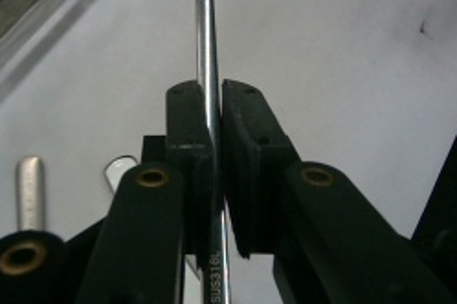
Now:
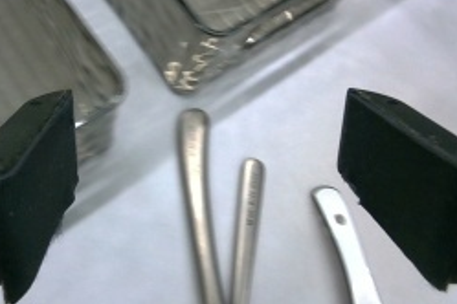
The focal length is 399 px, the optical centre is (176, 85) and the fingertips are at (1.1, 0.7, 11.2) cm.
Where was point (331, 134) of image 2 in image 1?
[120, 93]
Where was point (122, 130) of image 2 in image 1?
out of view
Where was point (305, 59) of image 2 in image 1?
[76, 13]
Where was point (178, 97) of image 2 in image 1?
out of view
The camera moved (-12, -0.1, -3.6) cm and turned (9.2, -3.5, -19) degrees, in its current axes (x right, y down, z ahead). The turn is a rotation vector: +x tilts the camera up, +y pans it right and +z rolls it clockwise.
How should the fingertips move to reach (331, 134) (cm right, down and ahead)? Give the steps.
In image 1: (120, 93)
Lens distortion: small
Corrected for the turn = (120, 93) rotated by (-9.2, 3.5, 19) degrees = (134, 141)
Shift in x = 134 - 331 = -197 px
Pixels from centre = 134 - 176 = -42 px
Depth = (focal length · move right - pixels from centre · move ahead) / shift = (399 · (-12) - (-42) · (-3.6)) / (-197) = (-4788 - 151.2) / (-197) = -4939.2 / (-197) = 25.1 cm
Right of the camera = (x - centre x) · depth / focal length = (331 - 176) · 25.1 / 399 = 9.8 cm
Down from the camera = (y - centre y) · depth / focal length = (134 - 85) · 25.1 / 399 = 3.1 cm
Offset = (right, down, depth) - fingertips = (9.8, 3.1, 25.1) - (1.1, 0.7, 11.2) = (8.7, 2.4, 13.9) cm
Between the fingers? no
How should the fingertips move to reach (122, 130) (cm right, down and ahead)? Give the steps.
In image 1: out of view, so can't triangulate
Estimated depth ≈ 22.7 cm
Right of the camera = (x - centre x) · depth / focal length = (122 - 176) · 22.7 / 399 = -3.1 cm
Down from the camera = (y - centre y) · depth / focal length = (130 - 85) · 22.7 / 399 = 2.6 cm
Offset = (right, down, depth) - fingertips = (-3.1, 2.6, 22.7) - (1.1, 0.7, 11.2) = (-4.2, 1.9, 11.5) cm
Between the fingers? no
